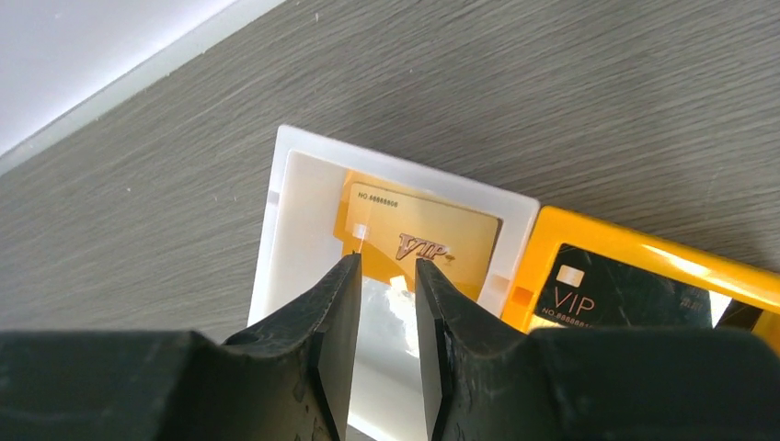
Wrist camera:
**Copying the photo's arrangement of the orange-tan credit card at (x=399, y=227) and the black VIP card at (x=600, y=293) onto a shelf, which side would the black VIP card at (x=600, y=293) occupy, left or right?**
right

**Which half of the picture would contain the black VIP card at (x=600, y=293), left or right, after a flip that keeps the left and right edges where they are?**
right

